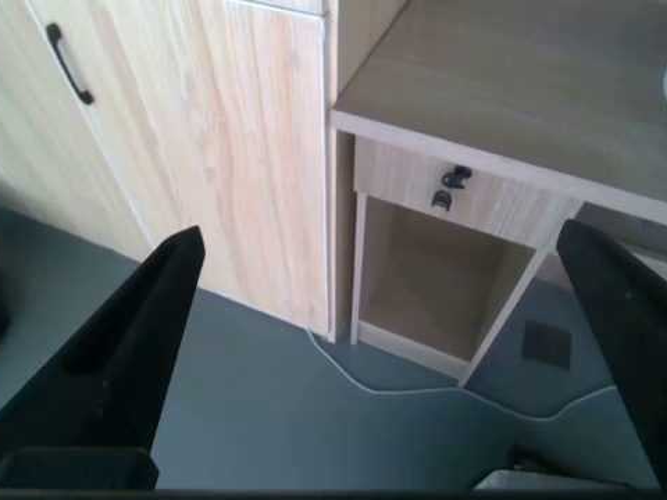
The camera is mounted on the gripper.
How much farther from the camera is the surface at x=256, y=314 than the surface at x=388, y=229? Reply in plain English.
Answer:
The gap is 23.4 cm.
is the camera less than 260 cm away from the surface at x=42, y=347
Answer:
yes
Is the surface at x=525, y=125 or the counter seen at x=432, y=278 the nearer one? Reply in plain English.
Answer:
The surface at x=525, y=125 is closest.
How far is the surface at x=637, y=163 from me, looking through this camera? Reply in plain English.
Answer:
That's 51.8 cm.
